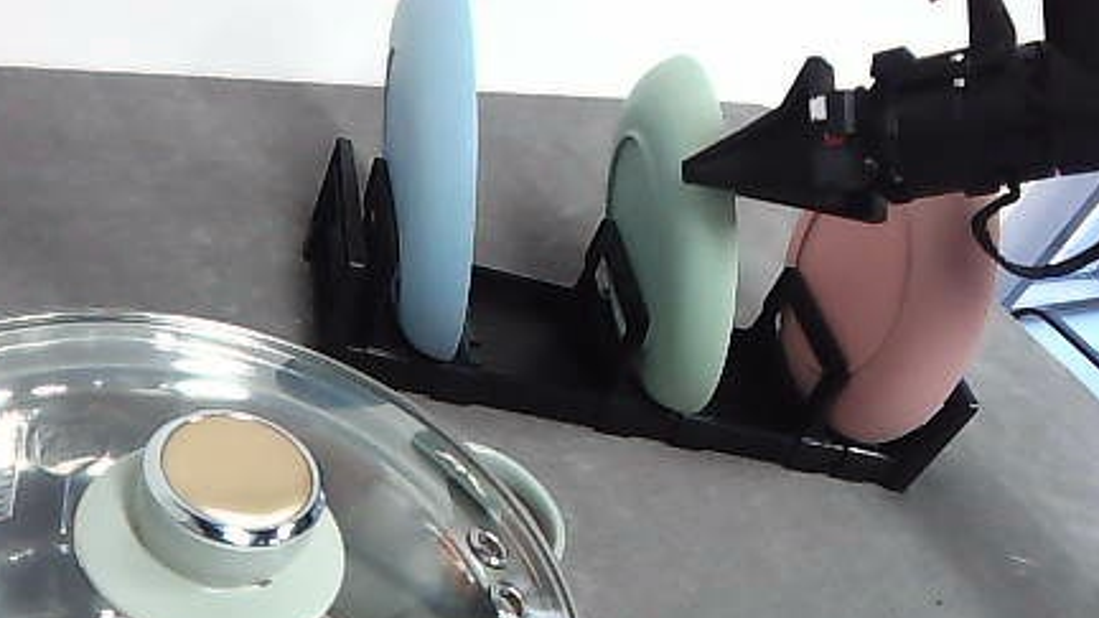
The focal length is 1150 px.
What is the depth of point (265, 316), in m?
0.658
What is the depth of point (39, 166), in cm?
67.8
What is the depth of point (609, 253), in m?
0.708
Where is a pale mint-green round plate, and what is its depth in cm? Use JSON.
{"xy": [677, 230], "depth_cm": 60.1}
